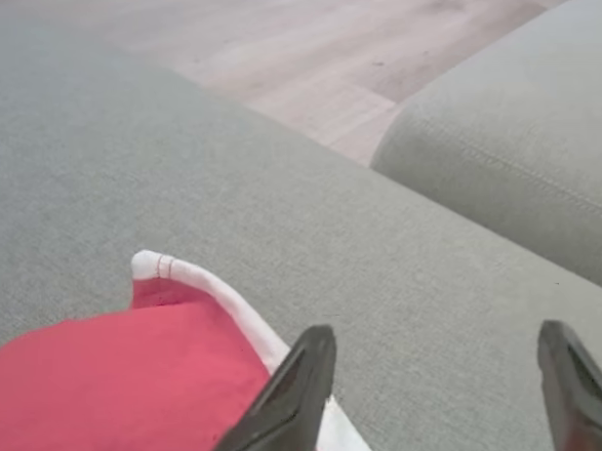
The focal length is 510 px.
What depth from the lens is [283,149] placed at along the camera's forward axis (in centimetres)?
40.4

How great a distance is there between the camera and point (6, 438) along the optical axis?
17.1 cm

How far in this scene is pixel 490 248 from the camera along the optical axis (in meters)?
0.33

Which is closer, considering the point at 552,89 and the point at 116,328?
the point at 116,328

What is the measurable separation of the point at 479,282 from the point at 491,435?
4.31 inches

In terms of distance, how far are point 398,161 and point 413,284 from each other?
297 millimetres

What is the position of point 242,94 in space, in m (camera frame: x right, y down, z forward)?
(-0.119, -0.284, 1.231)

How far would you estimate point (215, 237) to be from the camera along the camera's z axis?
0.31m

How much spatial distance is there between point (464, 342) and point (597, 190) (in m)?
0.30

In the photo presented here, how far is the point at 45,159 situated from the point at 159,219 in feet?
0.30

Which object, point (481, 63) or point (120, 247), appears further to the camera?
point (481, 63)

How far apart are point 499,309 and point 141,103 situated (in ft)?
1.02

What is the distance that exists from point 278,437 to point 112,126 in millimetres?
356

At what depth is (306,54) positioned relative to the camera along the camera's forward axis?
1.43 metres

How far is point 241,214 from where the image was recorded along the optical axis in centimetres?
32.8

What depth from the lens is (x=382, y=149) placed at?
590 mm

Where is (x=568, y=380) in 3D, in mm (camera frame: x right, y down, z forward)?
(46, 27, 79)

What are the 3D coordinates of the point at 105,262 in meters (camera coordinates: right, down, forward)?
(-0.098, 0.021, 0.289)

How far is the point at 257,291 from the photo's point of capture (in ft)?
0.90

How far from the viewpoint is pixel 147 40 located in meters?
1.40

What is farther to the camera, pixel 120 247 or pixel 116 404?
pixel 120 247

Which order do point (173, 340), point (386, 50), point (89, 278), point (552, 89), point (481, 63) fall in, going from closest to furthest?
point (173, 340) < point (89, 278) < point (552, 89) < point (481, 63) < point (386, 50)

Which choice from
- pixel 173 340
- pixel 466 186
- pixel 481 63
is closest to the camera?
pixel 173 340
